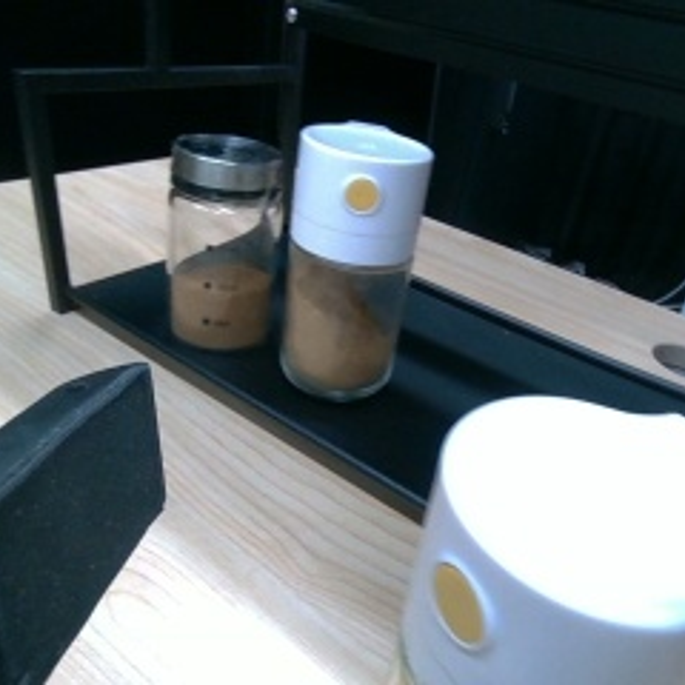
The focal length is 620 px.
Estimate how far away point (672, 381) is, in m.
0.391
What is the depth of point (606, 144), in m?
2.146
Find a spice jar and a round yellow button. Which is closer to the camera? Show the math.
Spice jar: at (224, 201), depth ≈ 28.3 cm
Round yellow button: at (363, 192), depth ≈ 24.2 cm
Compare the depths: 24.2 < 28.3
Closer: round yellow button
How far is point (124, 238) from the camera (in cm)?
45.0
